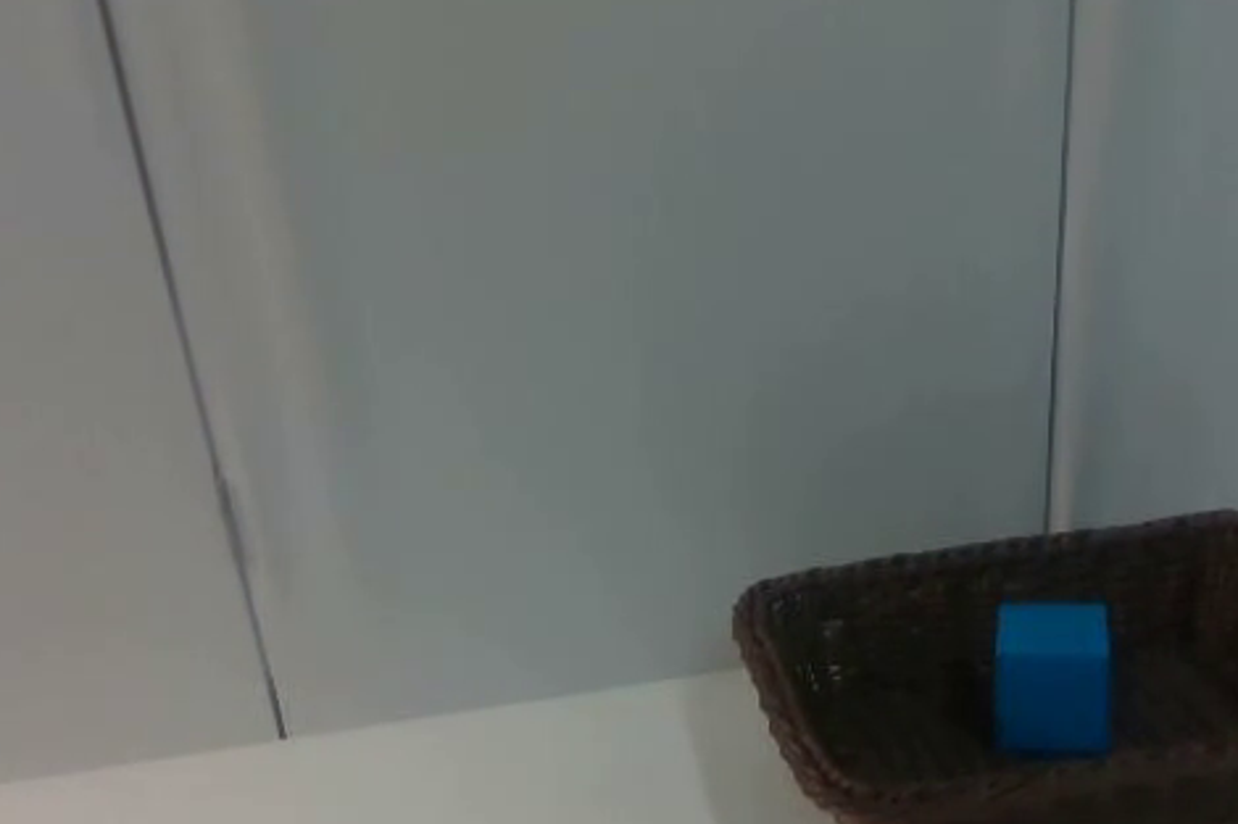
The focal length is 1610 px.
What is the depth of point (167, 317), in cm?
68.2
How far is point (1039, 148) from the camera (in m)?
0.730
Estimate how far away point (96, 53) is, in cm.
62.6
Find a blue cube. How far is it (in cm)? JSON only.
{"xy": [1049, 643], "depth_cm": 71.0}
